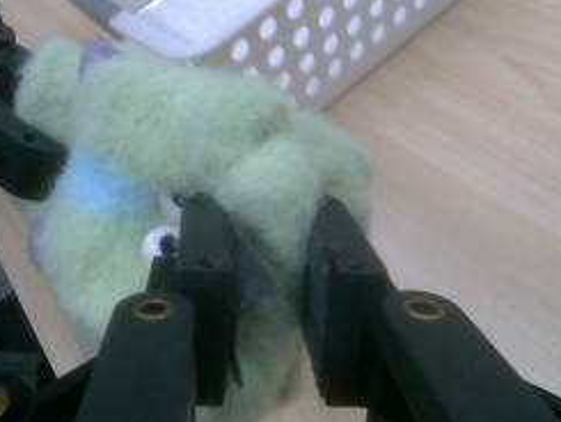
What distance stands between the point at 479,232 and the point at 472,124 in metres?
0.057

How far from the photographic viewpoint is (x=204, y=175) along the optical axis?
89mm

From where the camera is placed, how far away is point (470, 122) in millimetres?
243

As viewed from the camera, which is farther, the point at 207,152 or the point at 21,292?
the point at 21,292

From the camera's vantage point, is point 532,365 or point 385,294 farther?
point 532,365

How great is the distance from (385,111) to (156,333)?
218 millimetres

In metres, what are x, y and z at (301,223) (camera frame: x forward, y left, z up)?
(0.088, -0.003, -0.002)

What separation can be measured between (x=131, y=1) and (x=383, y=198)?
0.819ft

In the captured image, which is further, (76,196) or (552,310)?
(552,310)

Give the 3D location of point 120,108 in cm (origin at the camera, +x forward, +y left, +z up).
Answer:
(9.0, 3.0, 1.9)

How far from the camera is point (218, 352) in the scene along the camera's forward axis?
0.072 m

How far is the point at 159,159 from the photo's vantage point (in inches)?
3.54

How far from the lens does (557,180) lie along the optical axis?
0.218m

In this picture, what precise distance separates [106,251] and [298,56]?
6.07 inches

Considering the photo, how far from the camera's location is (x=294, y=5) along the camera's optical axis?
0.206 meters

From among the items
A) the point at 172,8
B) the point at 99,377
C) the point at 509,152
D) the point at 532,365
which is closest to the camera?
the point at 99,377

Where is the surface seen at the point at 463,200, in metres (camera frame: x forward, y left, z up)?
(0.223, -0.076, 0.005)

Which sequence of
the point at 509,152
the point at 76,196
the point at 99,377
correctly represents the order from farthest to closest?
the point at 509,152 → the point at 76,196 → the point at 99,377

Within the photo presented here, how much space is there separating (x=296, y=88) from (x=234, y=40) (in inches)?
2.04

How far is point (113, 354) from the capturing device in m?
0.057

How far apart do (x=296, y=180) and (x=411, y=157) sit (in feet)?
0.539

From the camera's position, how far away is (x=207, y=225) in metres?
0.081

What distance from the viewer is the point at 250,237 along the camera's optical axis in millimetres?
87
